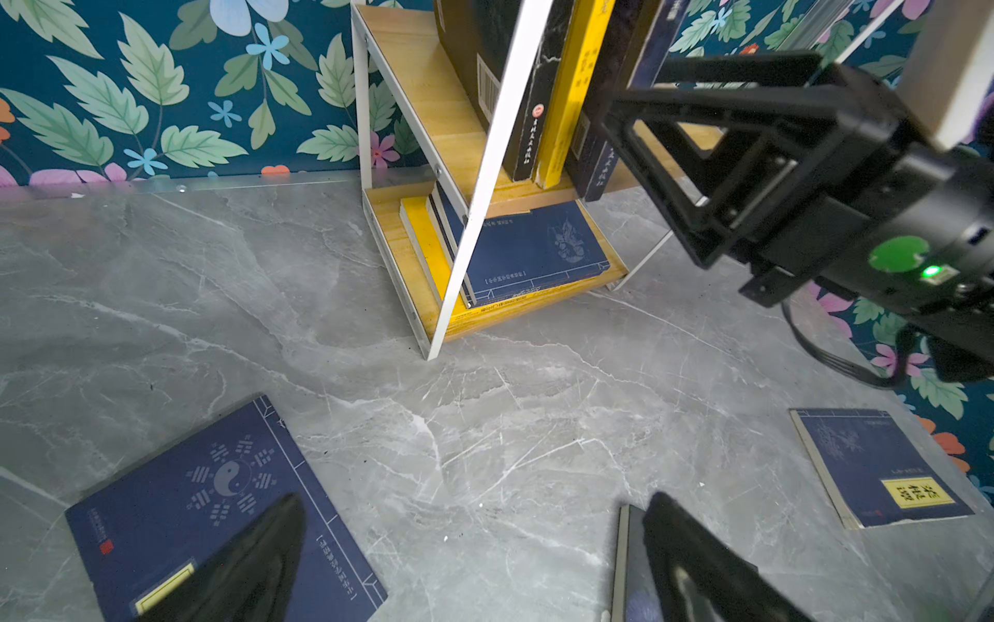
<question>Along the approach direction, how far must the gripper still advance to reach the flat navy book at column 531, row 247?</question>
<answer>Around 31.1 centimeters.</answer>
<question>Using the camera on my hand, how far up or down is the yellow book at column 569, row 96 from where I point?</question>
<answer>Up by 10.1 centimeters.</answer>
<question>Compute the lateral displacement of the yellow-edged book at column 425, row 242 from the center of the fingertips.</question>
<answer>Left by 5.0 centimeters.</answer>
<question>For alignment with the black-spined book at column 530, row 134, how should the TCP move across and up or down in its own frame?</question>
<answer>Right by 3.2 centimeters; up by 8.5 centimeters.</answer>
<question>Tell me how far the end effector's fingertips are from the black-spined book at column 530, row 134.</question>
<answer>Around 17.2 centimeters.</answer>
